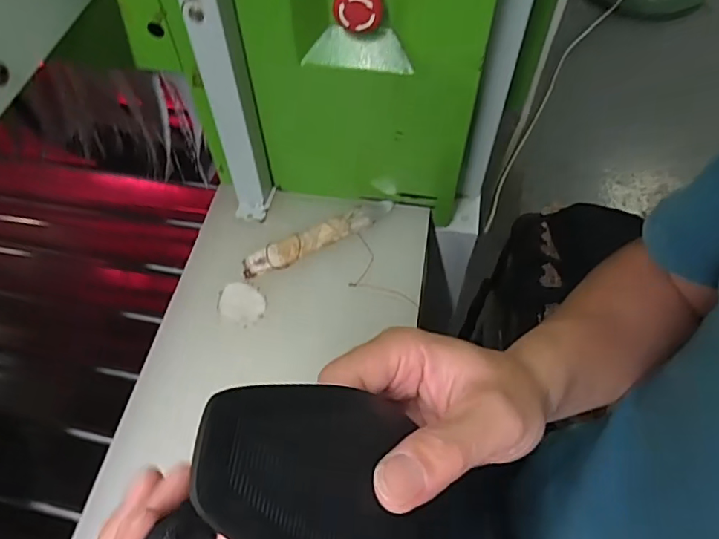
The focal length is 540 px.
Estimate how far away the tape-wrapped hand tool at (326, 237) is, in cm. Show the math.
Edge pixels: (242, 270), (393, 206)
Actual size across the line of sight ≈ 17.0 cm
Apparent size = √((393 - 242)² + (270 - 206)²) = 164 px
Depth = focal length · actual size / apparent size = 540 · 17.0 / 164 = 56.0 cm
